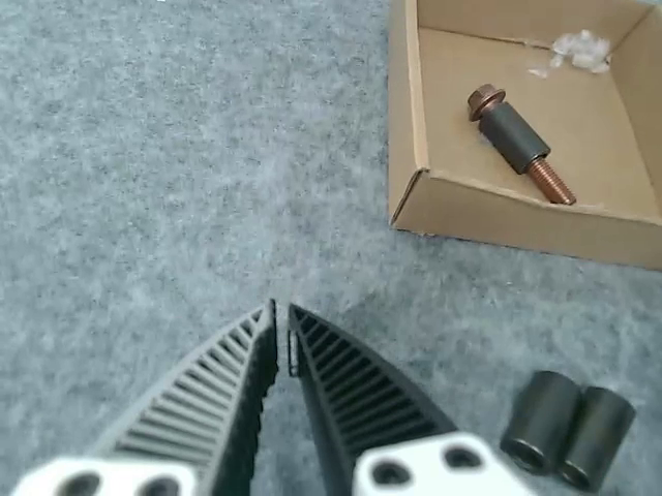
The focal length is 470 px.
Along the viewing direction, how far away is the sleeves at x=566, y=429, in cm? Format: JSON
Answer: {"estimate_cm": 16.4}
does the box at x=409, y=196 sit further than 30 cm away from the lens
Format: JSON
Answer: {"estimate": false}
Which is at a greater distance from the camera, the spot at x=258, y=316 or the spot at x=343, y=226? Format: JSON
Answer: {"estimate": "spot at x=343, y=226"}
